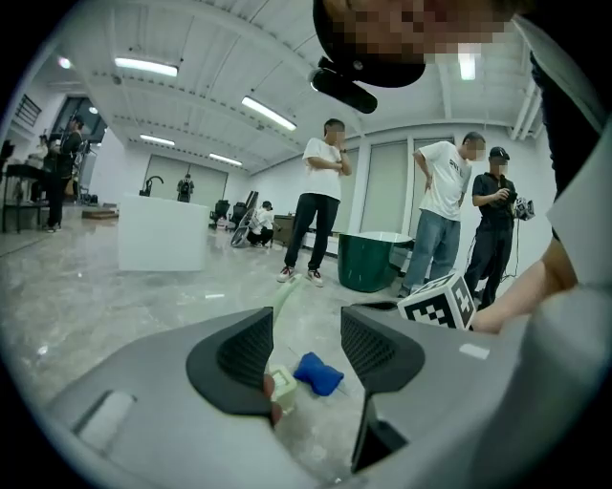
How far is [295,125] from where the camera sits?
237.5 centimetres

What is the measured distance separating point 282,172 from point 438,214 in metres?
4.406

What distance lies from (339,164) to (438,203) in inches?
35.82

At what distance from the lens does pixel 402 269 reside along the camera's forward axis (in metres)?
2.017

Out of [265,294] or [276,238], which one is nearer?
[265,294]

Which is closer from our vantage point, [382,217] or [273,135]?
[382,217]

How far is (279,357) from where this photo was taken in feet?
1.505

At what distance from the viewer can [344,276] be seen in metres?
1.328

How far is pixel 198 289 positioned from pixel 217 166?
564.6cm

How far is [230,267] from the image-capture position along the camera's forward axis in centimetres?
132.6

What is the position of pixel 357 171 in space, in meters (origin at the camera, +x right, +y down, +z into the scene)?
(1.003, -1.426, 2.707)

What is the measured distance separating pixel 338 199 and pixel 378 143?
2.335 metres

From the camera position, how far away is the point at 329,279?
1520 millimetres

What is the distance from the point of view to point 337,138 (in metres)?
1.204

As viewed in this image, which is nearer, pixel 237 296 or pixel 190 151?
pixel 237 296

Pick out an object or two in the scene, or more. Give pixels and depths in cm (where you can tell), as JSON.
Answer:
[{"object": "white block", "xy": [162, 235]}, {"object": "dark green bin", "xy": [368, 260], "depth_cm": 117.3}, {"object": "brush handle", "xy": [282, 300]}]

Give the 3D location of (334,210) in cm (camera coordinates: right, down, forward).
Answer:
(23.7, -27.5, 128.8)

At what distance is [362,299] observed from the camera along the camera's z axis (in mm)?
1107
